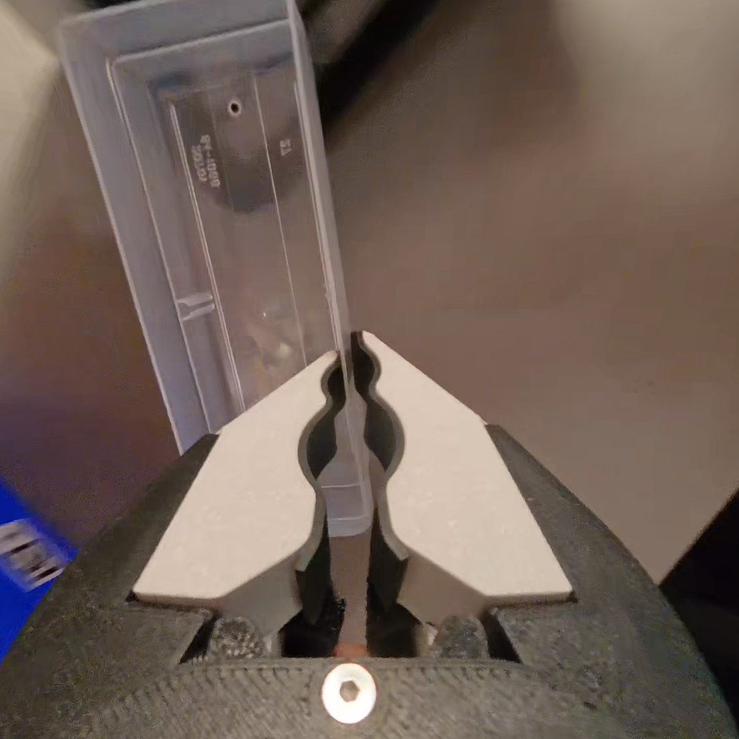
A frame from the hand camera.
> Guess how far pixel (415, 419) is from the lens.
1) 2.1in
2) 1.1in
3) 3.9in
3)
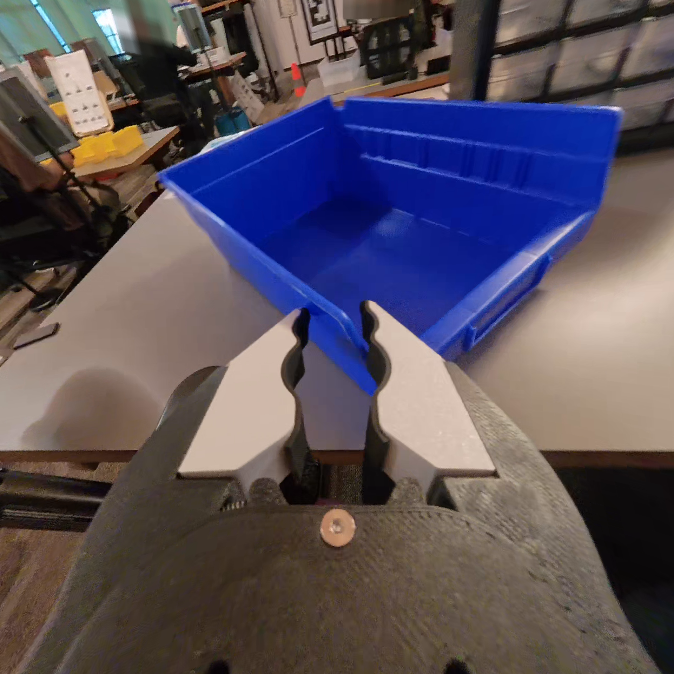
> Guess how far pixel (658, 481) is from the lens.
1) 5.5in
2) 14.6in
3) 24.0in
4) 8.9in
4)
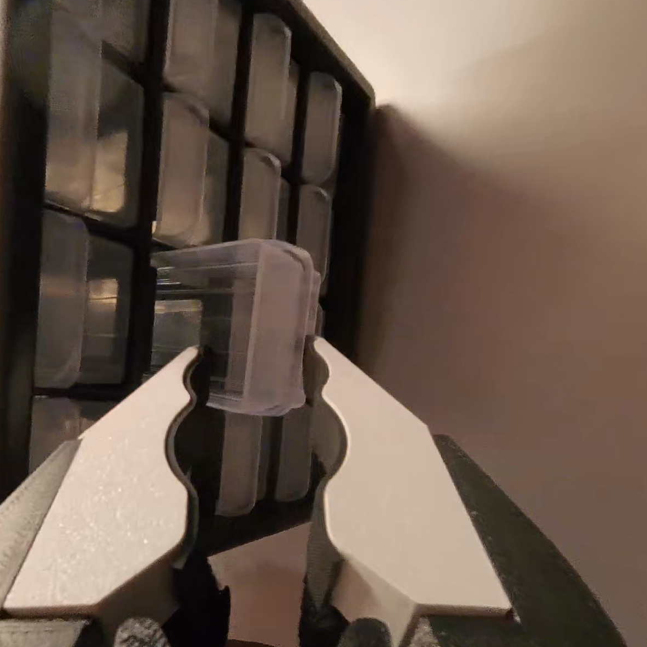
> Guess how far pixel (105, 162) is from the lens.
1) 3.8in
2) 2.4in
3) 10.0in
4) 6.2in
4)
